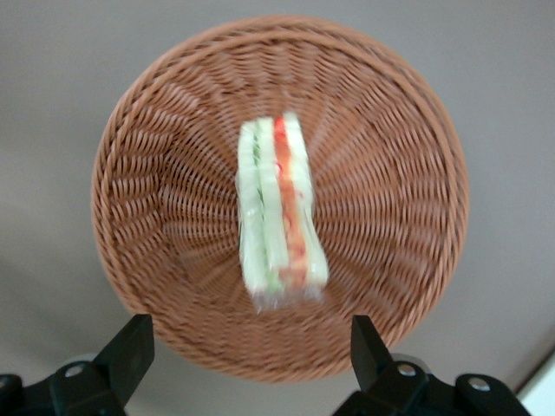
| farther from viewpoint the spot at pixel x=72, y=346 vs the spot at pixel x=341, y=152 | the spot at pixel x=72, y=346 |
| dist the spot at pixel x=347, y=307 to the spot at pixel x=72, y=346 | 0.296 metres |
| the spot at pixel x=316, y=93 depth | 0.278 metres |
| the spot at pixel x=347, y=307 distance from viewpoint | 0.318 metres |
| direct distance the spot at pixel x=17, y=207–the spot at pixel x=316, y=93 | 0.304 metres |
